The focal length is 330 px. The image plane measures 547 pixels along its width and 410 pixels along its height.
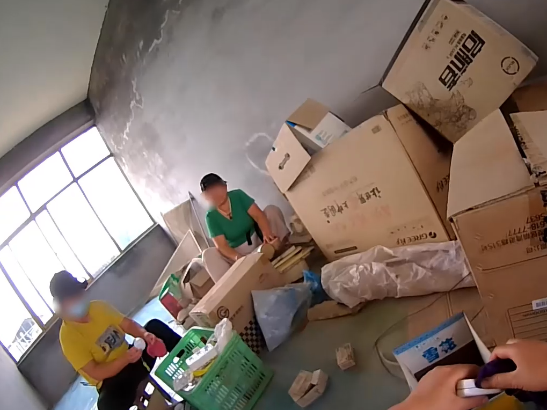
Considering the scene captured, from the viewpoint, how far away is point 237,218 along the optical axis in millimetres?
2348

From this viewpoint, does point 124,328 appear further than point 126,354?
Yes

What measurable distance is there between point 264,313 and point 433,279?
31.88 inches

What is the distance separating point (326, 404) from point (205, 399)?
0.478 meters

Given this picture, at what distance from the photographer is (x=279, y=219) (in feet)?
7.999

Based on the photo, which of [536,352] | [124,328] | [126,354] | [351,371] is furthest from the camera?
[124,328]

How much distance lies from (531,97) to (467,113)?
0.273m

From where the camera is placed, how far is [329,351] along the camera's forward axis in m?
1.257

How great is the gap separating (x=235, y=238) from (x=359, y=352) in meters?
1.357

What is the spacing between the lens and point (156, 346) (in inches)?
57.70

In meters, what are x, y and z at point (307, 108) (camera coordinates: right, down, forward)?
(0.150, -0.477, 1.587)

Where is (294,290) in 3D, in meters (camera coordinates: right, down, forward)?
(0.096, 0.419, 1.605)

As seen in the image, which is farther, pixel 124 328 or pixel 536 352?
pixel 124 328

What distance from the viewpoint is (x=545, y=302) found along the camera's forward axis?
0.422 metres

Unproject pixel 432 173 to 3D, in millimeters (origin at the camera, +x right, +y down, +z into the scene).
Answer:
(617, -135, 1199)

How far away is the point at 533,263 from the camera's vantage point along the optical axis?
1.337ft

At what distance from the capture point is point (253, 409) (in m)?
1.189

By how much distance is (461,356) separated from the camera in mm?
672

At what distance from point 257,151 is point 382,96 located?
109.6 centimetres

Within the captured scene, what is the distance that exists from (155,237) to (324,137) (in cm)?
423.7

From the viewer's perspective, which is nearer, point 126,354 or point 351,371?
point 351,371

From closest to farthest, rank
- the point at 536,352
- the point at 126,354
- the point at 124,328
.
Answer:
the point at 536,352, the point at 126,354, the point at 124,328

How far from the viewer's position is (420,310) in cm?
113.9
